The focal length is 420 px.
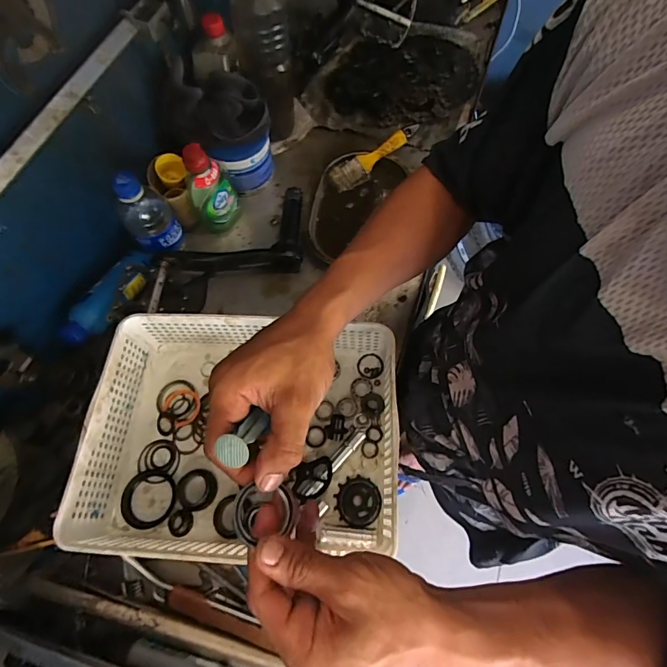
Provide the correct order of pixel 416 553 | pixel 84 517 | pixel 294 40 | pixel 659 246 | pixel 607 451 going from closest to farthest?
pixel 659 246
pixel 607 451
pixel 84 517
pixel 294 40
pixel 416 553

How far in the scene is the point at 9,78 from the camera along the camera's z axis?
366 millimetres

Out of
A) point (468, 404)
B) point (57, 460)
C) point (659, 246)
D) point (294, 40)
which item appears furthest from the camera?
point (294, 40)

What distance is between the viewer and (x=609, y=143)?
209mm

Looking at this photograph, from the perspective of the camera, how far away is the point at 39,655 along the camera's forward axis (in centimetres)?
41.1

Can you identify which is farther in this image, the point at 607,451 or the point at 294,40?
the point at 294,40

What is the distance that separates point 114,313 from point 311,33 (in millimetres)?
524

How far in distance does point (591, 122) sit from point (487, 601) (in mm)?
311

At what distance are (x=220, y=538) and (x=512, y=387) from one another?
1.175 feet

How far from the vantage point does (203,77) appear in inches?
22.76

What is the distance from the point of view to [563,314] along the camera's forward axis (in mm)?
244

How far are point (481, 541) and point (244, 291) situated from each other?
46.9 centimetres

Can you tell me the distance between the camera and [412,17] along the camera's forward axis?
733 millimetres

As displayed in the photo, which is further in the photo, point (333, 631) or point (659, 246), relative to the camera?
point (333, 631)

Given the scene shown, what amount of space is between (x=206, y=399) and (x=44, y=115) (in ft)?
1.159

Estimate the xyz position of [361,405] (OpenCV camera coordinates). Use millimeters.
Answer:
(35, 86, 535)

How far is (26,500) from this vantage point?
51.0 cm

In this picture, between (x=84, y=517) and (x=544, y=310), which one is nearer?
(x=544, y=310)

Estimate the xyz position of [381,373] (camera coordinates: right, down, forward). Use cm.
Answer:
(6.2, 4.9, 55.0)

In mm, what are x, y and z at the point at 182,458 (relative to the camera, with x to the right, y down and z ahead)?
(-180, 147, 529)

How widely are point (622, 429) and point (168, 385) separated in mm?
492

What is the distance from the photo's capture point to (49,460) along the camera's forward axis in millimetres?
536

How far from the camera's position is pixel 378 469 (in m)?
0.517
